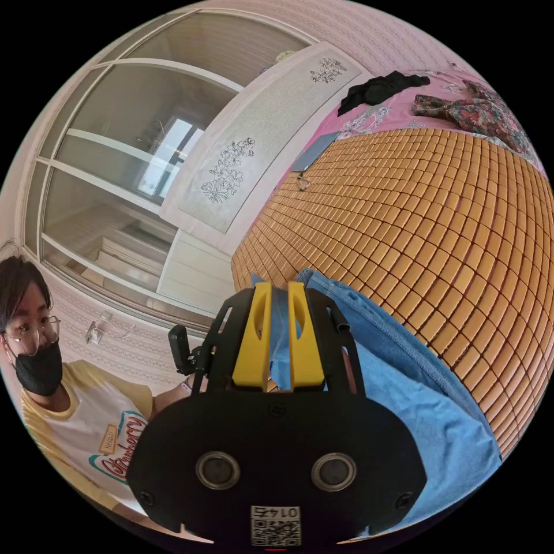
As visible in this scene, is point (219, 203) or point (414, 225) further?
point (219, 203)

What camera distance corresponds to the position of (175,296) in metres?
1.236

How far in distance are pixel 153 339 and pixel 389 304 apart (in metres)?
1.643

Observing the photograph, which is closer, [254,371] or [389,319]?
[254,371]

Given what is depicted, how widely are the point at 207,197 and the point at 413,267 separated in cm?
97.6

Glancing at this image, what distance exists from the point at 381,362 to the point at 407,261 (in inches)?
6.26

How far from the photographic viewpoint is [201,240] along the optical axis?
1.063 m

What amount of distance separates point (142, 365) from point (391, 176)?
5.618 ft

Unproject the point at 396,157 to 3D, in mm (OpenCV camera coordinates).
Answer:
(301, -317, 269)

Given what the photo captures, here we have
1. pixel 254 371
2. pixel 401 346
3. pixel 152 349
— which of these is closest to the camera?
pixel 254 371

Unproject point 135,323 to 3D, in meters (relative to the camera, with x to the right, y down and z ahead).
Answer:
(-1.292, 0.368, 1.106)

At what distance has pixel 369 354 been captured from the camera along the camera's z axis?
201 mm

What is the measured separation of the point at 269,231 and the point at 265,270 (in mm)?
204

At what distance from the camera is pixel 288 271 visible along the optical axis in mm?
450

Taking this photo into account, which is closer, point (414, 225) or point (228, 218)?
point (414, 225)

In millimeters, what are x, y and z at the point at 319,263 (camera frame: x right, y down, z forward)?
(98, -45, 367)

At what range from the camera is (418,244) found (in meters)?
0.199

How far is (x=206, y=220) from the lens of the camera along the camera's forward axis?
86.4 cm

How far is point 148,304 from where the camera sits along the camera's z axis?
1.342m

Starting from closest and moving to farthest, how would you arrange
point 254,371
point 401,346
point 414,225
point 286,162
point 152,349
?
point 254,371
point 401,346
point 414,225
point 286,162
point 152,349

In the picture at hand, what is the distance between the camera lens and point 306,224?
47.8cm

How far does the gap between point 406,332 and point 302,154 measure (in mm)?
957

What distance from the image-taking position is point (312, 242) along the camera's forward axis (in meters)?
0.422
